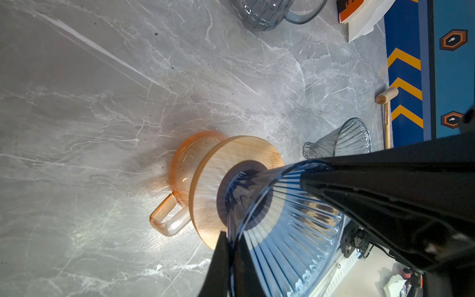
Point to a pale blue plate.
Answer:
No pale blue plate in view, so I can't say.
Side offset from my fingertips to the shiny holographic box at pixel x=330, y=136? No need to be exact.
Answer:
This image doesn't seem to have a shiny holographic box in it.
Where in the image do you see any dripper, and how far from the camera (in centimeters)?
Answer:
x=287, y=231, 14 centimeters
